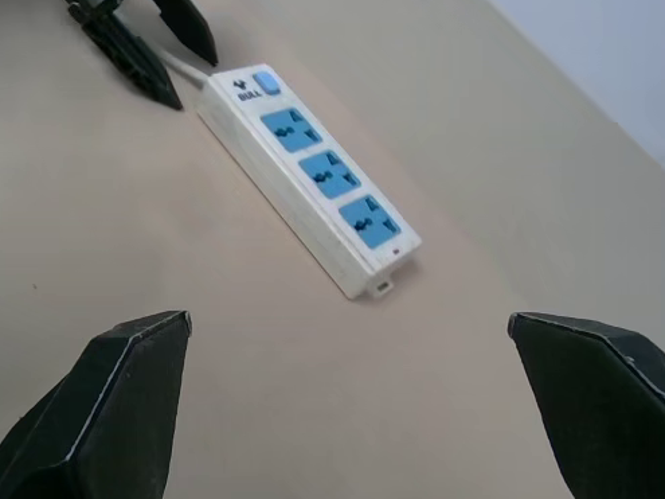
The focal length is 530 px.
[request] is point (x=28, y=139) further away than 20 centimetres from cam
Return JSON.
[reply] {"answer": true}
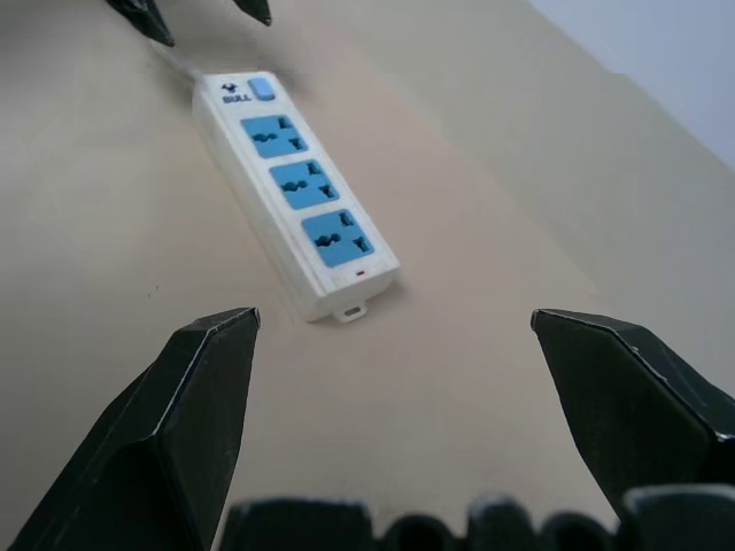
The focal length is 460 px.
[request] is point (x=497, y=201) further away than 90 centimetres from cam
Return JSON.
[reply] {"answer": false}
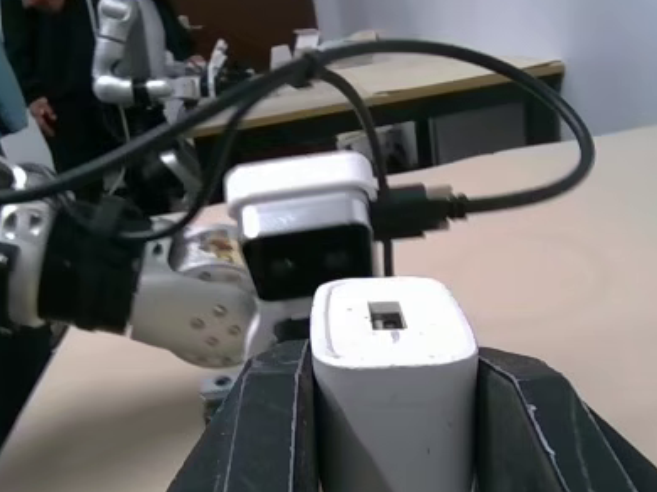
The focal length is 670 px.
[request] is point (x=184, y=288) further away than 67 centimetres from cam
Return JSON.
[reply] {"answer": false}
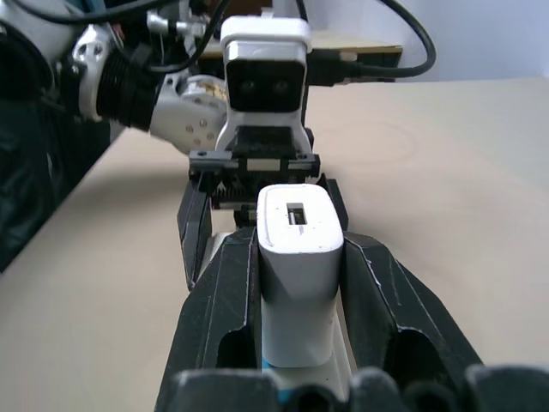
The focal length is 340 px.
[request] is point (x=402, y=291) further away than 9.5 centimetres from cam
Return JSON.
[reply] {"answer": false}
